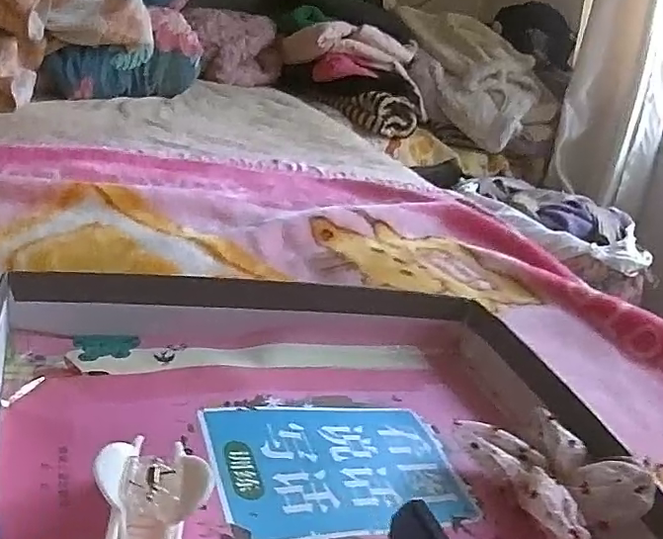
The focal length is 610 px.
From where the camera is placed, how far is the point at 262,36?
1683mm

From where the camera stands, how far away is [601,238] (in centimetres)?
146.5

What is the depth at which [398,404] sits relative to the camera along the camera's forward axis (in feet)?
1.11

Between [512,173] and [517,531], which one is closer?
[517,531]

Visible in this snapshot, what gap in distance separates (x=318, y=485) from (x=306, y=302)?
137 mm

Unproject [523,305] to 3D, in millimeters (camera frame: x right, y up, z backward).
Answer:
(182, -28, -554)

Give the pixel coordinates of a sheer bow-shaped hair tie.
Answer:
(551, 476)

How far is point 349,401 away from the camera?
0.33 m

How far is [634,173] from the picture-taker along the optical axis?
1.76m

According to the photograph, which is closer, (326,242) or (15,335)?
(15,335)

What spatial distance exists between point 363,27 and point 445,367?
1.47 m

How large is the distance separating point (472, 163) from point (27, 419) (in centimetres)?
170.2

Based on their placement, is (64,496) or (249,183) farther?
(249,183)

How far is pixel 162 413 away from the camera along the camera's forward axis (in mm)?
274

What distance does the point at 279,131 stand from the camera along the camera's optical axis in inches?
43.20

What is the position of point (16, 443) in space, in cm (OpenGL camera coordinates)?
(-13.3, -7.3, -22.7)

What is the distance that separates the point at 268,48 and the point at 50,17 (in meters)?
0.82

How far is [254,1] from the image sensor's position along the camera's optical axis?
1.90 meters
